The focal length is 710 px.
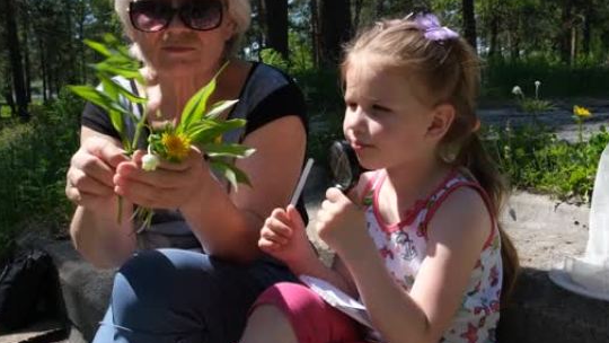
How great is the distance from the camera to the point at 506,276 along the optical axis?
1.74 metres

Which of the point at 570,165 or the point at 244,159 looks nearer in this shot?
the point at 244,159

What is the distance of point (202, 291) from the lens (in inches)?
64.9

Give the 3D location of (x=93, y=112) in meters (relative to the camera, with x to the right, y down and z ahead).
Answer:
(-0.60, -0.17, 2.01)

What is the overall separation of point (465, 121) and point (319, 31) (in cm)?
781

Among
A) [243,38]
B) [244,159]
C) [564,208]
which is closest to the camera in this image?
[244,159]

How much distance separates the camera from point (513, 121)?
4405mm

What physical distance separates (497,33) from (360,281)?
28.6 m

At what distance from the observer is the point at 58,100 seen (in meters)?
5.93

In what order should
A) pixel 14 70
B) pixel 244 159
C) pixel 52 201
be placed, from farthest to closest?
pixel 14 70 → pixel 52 201 → pixel 244 159

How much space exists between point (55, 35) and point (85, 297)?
66.4 feet

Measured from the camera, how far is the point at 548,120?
4.43 metres

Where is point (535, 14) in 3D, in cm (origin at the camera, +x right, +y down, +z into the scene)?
(858, -585, 2652)

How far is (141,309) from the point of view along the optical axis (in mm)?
1605

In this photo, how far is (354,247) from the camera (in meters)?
1.46

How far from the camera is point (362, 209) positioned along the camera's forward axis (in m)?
1.61

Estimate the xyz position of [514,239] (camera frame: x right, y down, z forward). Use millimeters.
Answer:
(707, 229, 2390)

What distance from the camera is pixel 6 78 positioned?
34493mm

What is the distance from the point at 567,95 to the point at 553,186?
447 centimetres

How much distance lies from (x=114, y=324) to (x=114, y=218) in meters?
0.27

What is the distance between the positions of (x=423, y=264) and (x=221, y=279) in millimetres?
492

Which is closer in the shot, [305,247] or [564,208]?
[305,247]

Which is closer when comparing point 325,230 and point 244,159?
point 325,230
